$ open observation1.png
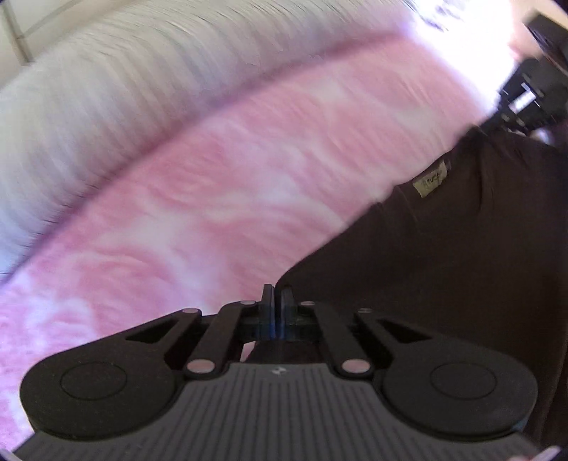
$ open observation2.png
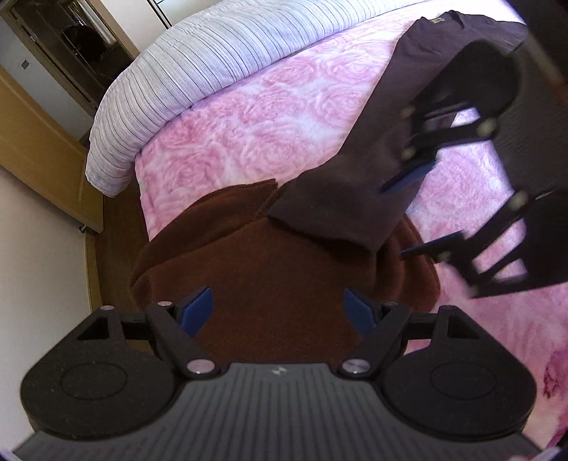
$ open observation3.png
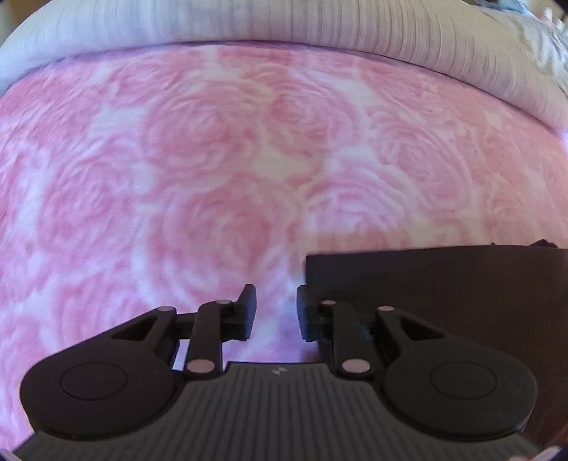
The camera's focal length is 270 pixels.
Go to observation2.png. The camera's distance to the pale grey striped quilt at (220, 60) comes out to 466 mm.
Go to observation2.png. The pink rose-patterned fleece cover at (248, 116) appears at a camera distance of 449 mm.
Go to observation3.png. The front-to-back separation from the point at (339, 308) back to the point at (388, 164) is 139 mm.
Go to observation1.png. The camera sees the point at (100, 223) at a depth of 204 mm.
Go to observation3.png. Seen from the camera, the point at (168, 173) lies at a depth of 193 mm.
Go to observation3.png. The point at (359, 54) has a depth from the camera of 308 mm.
